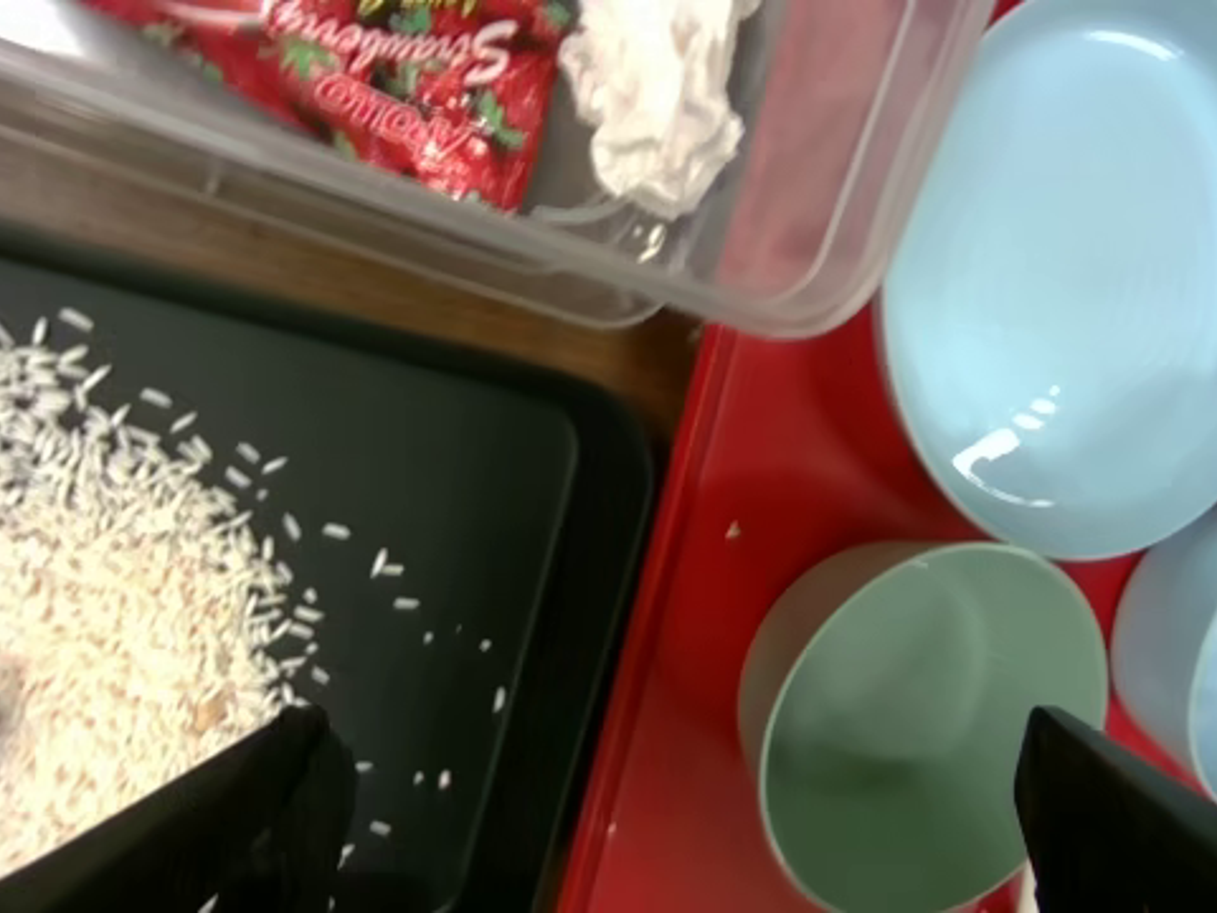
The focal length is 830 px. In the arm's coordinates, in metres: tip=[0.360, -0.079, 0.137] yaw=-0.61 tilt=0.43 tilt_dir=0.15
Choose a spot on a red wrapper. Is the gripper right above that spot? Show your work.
Red wrapper: pixel (412, 79)
Going straight down, the gripper lands at: (518, 499)
Gap right in the image ≈ -0.024 m
Gap up in the image ≈ 0.105 m
Image right, in the arm's axes = (cos(yaw), sin(yaw)) = (cos(-0.61), sin(-0.61)) = (0.820, -0.573)
Image up, in the arm's axes = (-sin(yaw), cos(yaw)) = (0.573, 0.820)
Move = gap right · image right + gap up · image up = -0.024 · (0.820, -0.573) + 0.105 · (0.573, 0.820) = (0.040, 0.100) m
Target = tip + move = (0.360, -0.079) + (0.040, 0.100) = (0.400, 0.021) m
Distance to move = √(0.040² + 0.100²) = 0.108 m
Lined up (within 0.02 m)? 0.108 ≥ 0.02, so no
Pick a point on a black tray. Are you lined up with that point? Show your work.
Black tray: pixel (462, 452)
Going straight down, the gripper lands at: (518, 499)
Gap right in the image ≈ -0.015 m
Gap up in the image ≈ 0.014 m
Image right, in the arm's axes = (cos(yaw), sin(yaw)) = (cos(-0.61), sin(-0.61)) = (0.820, -0.573)
Image up, in the arm's axes = (-sin(yaw), cos(yaw)) = (0.573, 0.820)
Move = gap right · image right + gap up · image up = -0.015 · (0.820, -0.573) + 0.014 · (0.573, 0.820) = (-0.004, 0.020) m
Target = tip + move = (0.360, -0.079) + (-0.004, 0.020) = (0.356, -0.059) m
Distance to move = √((-0.004)² + 0.020²) = 0.02040 m
Lined up (within 0.02 m)? 0.02040 ≥ 0.02, so no
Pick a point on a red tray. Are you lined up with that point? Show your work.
Red tray: pixel (794, 472)
Going straight down, the gripper lands at: (518, 499)
Gap right in the image ≈ 0.086 m
Gap up in the image ≈ 0.003 m
Image right, in the arm's axes = (cos(yaw), sin(yaw)) = (cos(-0.61), sin(-0.61)) = (0.820, -0.573)
Image up, in the arm's axes = (-sin(yaw), cos(yaw)) = (0.573, 0.820)
Move = gap right · image right + gap up · image up = 0.086 · (0.820, -0.573) + 0.003 · (0.573, 0.820) = (0.072, -0.047) m
Target = tip + move = (0.360, -0.079) + (0.072, -0.047) = (0.432, -0.126) m
Distance to move = √(0.072² + (-0.047)²) = 0.086 m
Lined up (within 0.02 m)? 0.086 ≥ 0.02, so no
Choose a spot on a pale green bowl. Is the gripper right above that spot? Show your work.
Pale green bowl: pixel (924, 637)
Going straight down, the gripper lands at: (518, 499)
Gap right in the image ≈ 0.135 m
Gap up in the image ≈ -0.057 m
Image right, in the arm's axes = (cos(yaw), sin(yaw)) = (cos(-0.61), sin(-0.61)) = (0.820, -0.573)
Image up, in the arm's axes = (-sin(yaw), cos(yaw)) = (0.573, 0.820)
Move = gap right · image right + gap up · image up = 0.135 · (0.820, -0.573) + (-0.057) · (0.573, 0.820) = (0.078, -0.124) m
Target = tip + move = (0.360, -0.079) + (0.078, -0.124) = (0.438, -0.203) m
Distance to move = √(0.078² + (-0.124)²) = 0.146 m
Lined up (within 0.02 m)? 0.146 ≥ 0.02, so no
